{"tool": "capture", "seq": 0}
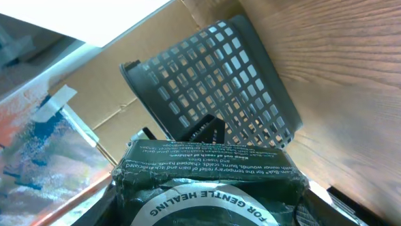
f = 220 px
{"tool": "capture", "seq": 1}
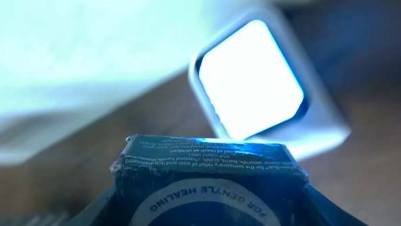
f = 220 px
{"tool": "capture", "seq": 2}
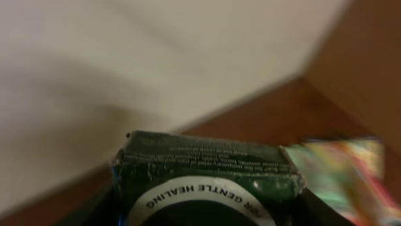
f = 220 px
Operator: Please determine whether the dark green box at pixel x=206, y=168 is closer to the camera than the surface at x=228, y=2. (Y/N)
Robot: Y
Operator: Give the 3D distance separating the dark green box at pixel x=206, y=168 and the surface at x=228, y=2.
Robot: 0.234 meters
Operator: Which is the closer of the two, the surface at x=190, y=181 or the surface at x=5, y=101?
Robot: The surface at x=190, y=181
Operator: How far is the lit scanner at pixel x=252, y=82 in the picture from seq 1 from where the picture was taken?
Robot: 0.168 meters
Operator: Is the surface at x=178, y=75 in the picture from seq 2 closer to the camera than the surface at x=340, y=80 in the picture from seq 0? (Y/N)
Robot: Y
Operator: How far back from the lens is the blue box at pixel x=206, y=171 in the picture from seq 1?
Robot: 0.069 meters
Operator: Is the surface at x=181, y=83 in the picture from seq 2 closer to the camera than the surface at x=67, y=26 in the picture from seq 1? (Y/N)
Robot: N
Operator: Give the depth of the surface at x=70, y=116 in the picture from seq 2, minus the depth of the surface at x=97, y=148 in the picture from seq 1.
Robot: -0.237 meters
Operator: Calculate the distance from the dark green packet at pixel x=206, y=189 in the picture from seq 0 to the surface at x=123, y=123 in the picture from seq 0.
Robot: 0.853 meters
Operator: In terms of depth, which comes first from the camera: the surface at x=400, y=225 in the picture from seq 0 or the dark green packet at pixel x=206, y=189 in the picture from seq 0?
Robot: The dark green packet at pixel x=206, y=189 in the picture from seq 0
